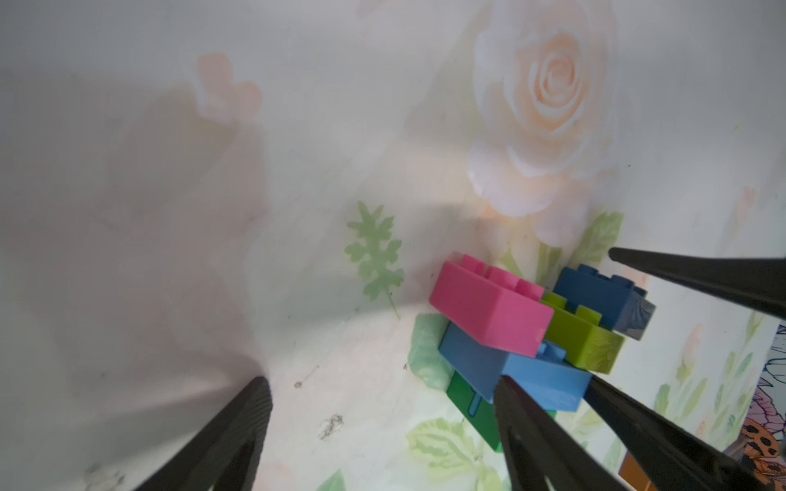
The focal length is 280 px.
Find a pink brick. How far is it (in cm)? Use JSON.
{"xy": [492, 305], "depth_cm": 9.8}
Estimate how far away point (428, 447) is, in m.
0.138
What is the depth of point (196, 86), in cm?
7.3
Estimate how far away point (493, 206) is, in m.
0.124
